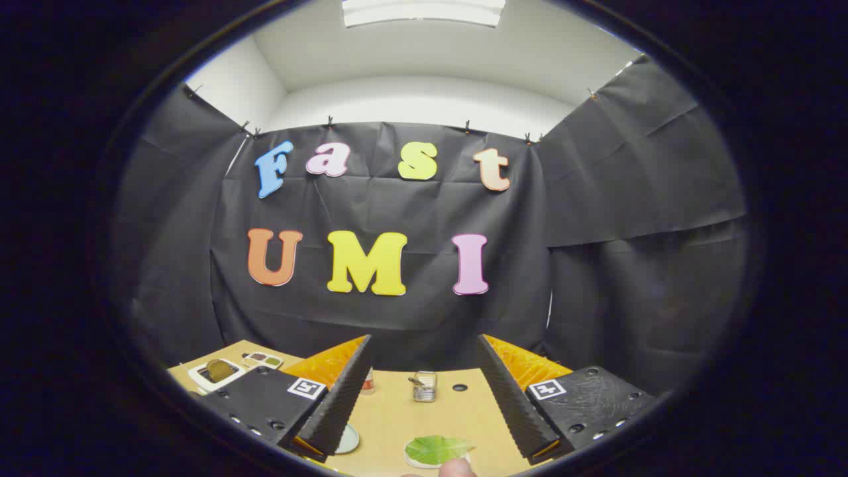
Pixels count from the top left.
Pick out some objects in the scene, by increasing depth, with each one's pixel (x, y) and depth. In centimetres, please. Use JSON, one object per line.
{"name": "orange letter", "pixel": [259, 238], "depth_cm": 83.0}
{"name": "blue letter", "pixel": [273, 161], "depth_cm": 88.4}
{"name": "yellow letter", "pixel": [383, 259], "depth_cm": 94.1}
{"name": "pink letter", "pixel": [330, 159], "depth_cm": 95.0}
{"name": "pink letter", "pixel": [470, 281], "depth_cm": 95.9}
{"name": "yellow letter", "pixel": [417, 162], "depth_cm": 101.4}
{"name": "orange letter", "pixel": [490, 162], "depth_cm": 104.6}

